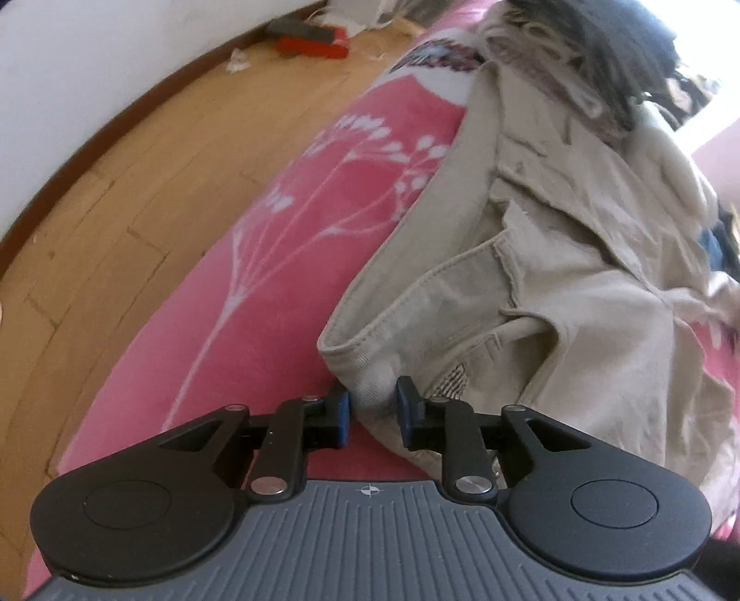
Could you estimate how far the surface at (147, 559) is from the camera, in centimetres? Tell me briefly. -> I'd estimate 3.5 cm.
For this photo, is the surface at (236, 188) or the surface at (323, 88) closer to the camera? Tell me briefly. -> Going with the surface at (236, 188).
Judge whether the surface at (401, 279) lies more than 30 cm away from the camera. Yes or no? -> no
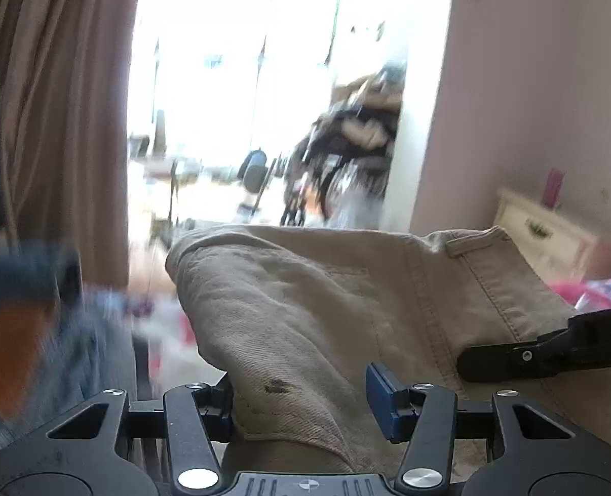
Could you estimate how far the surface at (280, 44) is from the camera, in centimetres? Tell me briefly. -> I'd estimate 259.1 cm.
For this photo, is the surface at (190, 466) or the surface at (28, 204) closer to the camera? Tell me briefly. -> Going with the surface at (190, 466).
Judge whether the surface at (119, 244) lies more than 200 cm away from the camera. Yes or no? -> no
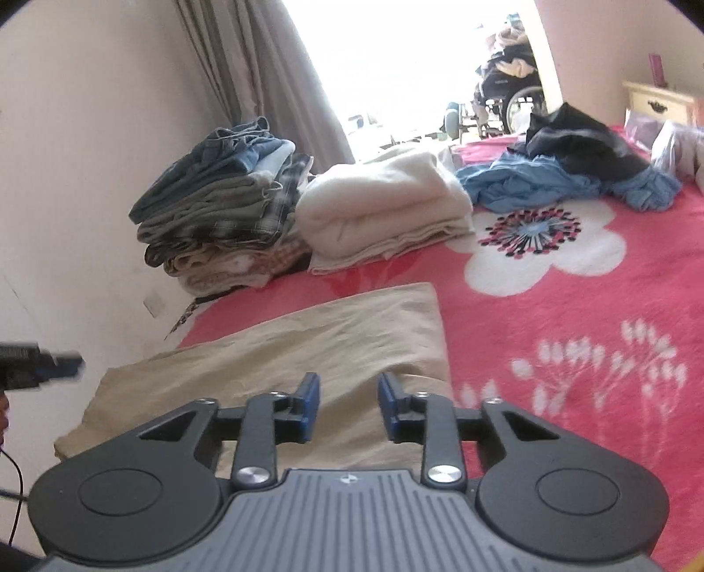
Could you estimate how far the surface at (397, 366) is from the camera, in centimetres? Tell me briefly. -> I'd estimate 20.7 cm.
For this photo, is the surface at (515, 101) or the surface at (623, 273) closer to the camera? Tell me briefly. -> Going with the surface at (623, 273).
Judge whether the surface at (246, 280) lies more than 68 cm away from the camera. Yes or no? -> no
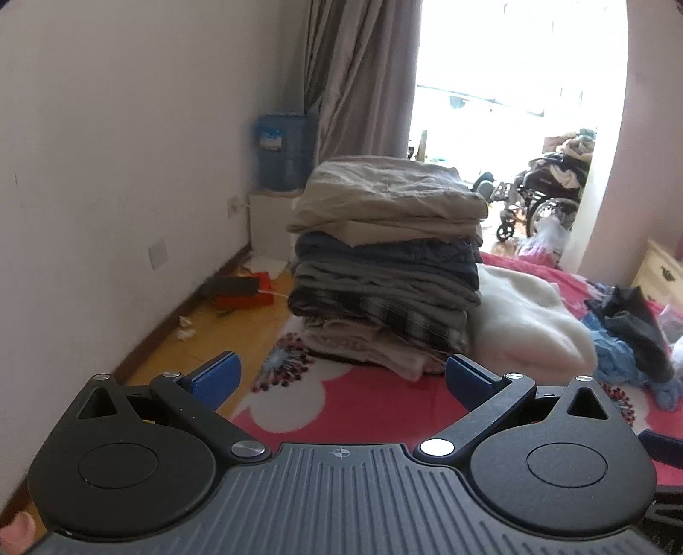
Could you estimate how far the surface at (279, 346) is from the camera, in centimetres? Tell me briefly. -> I'd estimate 48.5 cm.
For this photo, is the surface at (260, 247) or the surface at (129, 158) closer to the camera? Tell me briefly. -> Going with the surface at (129, 158).
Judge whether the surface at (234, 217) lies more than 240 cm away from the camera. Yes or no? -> no
